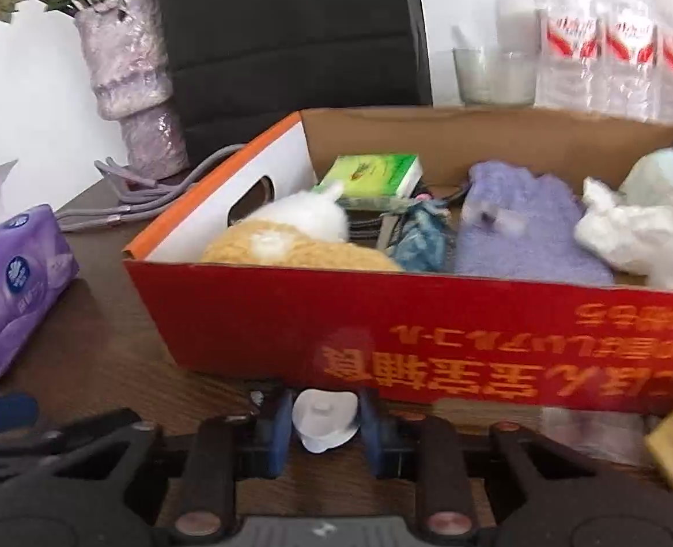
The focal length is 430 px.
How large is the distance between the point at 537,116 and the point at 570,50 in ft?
0.372

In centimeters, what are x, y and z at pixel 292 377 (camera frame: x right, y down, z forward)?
(-1.9, 4.5, 18.2)

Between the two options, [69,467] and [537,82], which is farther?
[537,82]

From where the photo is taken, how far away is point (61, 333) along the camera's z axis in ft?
0.841

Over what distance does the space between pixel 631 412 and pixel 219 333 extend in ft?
0.589

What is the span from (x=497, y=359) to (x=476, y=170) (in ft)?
0.680

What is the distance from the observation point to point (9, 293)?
0.232m

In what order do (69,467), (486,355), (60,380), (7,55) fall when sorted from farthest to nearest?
(7,55), (60,380), (486,355), (69,467)

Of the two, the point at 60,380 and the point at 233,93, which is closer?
the point at 60,380

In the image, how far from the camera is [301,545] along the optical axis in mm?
49

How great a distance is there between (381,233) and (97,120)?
0.561 m

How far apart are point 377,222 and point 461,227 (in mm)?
58

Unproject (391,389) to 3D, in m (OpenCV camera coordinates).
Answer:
(0.023, 0.047, 0.170)

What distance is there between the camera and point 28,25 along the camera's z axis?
0.498 meters

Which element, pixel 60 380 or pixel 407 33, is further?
pixel 407 33

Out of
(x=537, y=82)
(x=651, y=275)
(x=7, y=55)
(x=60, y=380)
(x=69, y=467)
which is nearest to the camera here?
(x=69, y=467)

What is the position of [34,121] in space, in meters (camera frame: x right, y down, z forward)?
(-0.550, -0.287, 0.608)

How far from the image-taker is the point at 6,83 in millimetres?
574

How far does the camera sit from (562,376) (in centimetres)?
14.0

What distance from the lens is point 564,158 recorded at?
29.5 cm

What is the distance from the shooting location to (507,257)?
241 mm

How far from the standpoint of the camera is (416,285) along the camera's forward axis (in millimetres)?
132

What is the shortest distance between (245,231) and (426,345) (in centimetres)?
9.8
